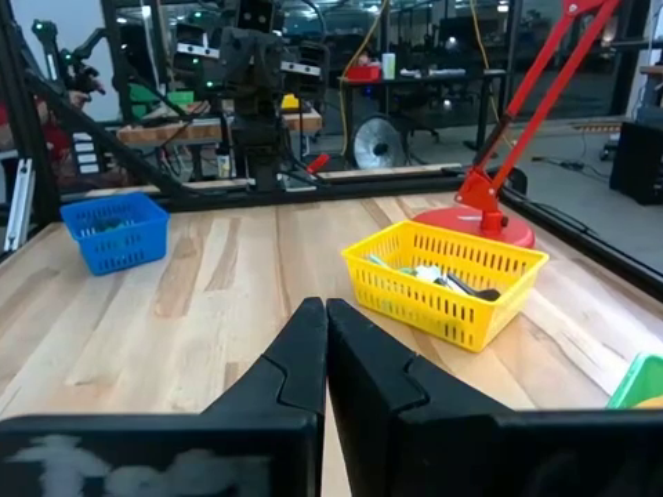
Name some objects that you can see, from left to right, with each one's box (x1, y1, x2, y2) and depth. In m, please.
- blue plastic basket: [61, 193, 169, 275], 0.545 m
- yellow plastic basket: [343, 221, 548, 352], 0.354 m
- silver fan: [354, 116, 406, 170], 3.479 m
- red desk lamp: [414, 0, 620, 247], 0.528 m

